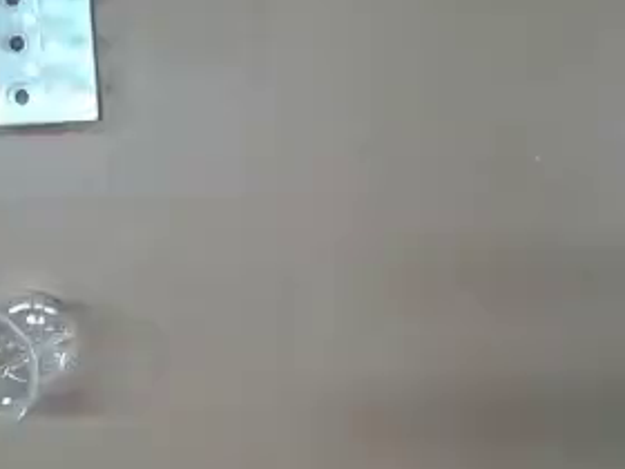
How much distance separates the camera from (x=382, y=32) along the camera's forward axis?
570 millimetres

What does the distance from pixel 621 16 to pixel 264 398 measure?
1.105 feet

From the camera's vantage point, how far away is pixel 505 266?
0.574 m

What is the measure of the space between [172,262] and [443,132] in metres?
0.196

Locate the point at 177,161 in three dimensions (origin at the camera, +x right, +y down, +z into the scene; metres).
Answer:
(-0.088, -0.046, 0.579)

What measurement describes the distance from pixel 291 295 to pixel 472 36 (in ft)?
0.663

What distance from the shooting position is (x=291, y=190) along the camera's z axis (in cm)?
57.7

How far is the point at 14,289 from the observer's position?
58.7 centimetres

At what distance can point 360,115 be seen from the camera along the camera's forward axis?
0.573 m

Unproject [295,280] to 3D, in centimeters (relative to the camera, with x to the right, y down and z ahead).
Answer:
(-1.1, 3.1, 57.9)

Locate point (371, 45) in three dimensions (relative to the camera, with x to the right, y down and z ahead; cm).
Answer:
(3.8, -11.8, 57.1)

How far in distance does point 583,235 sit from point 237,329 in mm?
237

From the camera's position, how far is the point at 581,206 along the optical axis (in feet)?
1.871

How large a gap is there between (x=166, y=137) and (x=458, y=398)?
0.854ft

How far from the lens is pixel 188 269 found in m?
0.582

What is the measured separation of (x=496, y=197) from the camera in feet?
1.878

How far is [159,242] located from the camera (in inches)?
22.90

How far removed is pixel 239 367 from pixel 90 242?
130 mm
